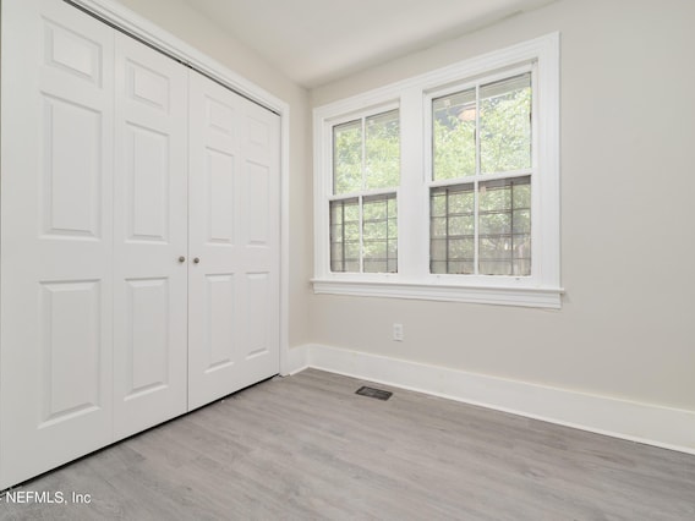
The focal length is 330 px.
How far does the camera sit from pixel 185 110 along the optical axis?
2.07m

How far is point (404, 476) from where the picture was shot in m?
1.50

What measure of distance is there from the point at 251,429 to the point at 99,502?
2.36 ft

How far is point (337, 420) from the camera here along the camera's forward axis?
2.03 m

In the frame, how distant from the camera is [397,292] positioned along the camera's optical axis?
2598mm

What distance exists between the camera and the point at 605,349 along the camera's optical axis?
1.88m

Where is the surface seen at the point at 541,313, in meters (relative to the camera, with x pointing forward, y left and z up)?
(2.06, -1.20, -0.33)

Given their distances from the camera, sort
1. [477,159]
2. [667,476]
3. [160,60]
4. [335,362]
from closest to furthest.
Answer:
1. [667,476]
2. [160,60]
3. [477,159]
4. [335,362]

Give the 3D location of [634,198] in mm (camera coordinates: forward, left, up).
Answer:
(1806, -1556, 334)

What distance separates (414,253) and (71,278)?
2046 millimetres

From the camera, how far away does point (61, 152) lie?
1.55m

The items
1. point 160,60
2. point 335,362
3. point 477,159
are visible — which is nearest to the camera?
point 160,60

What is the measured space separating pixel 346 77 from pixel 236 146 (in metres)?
1.16

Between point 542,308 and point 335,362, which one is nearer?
point 542,308

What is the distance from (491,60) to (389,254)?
150cm

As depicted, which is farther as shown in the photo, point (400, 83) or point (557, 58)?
point (400, 83)

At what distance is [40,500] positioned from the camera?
135 cm

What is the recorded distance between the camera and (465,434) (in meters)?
1.85

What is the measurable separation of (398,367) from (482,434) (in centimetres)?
82

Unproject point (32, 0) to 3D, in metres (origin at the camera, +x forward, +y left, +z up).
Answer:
(1.46, 1.37, 1.13)

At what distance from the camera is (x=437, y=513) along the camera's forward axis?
1275 millimetres

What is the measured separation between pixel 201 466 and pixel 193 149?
1778 mm

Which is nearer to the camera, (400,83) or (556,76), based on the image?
(556,76)
